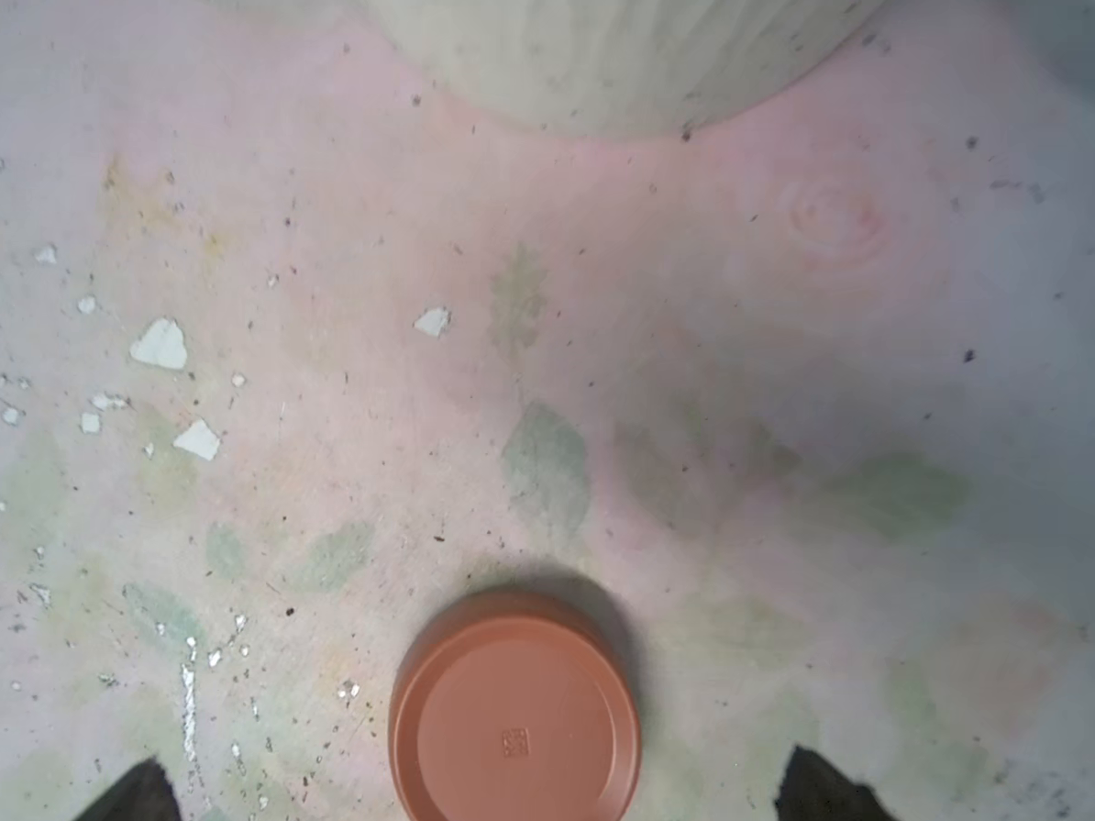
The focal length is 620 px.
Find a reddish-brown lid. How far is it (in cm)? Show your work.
Location: (515, 724)
Edge pixels: (390, 734), (639, 734)
Size in the image = 639 − 390 = 249 px
Actual size ≈ 8.0 cm
Distance = focal length × actual size / size in the image = 620 × 8.0 / 249 = 19.9 cm
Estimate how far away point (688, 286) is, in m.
0.216
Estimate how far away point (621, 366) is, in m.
0.218
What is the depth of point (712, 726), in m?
0.215
